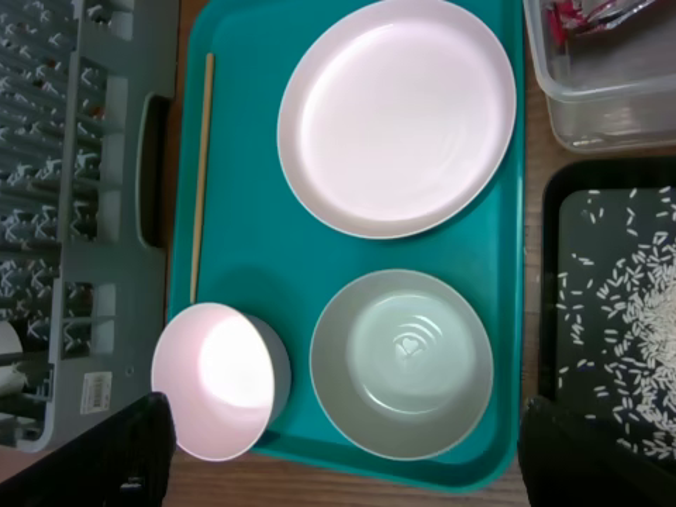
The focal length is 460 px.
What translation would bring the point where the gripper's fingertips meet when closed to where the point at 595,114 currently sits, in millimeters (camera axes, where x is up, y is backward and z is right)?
(109, -148, 138)

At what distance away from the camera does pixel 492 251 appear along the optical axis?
323 mm

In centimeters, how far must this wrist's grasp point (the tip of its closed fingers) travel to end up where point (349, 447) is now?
28.2

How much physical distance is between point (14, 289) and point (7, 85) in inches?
8.49

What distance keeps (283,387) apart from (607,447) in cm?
30.6

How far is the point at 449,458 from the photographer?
0.32 m

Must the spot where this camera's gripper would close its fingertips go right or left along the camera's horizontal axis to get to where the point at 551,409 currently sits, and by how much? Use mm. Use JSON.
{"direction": "right", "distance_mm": 38}

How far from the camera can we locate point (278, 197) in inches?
15.83

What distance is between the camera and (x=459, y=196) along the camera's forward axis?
32.8 centimetres

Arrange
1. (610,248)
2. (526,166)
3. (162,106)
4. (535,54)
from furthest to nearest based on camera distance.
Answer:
(162,106), (526,166), (610,248), (535,54)

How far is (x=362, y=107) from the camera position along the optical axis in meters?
0.37

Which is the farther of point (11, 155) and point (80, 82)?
point (11, 155)

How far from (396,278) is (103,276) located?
25.3 centimetres

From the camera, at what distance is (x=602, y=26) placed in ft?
0.88

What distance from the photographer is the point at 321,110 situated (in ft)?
1.26

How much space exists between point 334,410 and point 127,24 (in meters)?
0.39

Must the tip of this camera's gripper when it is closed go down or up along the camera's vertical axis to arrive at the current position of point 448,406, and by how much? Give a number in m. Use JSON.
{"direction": "down", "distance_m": 0.072}

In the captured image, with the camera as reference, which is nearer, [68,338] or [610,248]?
[610,248]

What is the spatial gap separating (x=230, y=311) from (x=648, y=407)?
29.3 centimetres

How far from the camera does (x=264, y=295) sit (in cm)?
39.9

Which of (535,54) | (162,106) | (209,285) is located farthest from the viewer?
(162,106)

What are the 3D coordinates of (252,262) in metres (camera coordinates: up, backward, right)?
(-0.008, -0.407, -0.075)

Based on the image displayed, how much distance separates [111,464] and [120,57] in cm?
43.3

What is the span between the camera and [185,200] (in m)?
0.44

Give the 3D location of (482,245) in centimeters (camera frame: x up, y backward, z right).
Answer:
(0.5, -32.6, 10.4)

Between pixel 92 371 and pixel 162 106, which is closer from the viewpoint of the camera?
pixel 92 371

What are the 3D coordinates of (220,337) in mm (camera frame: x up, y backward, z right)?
(-73, -399, -102)
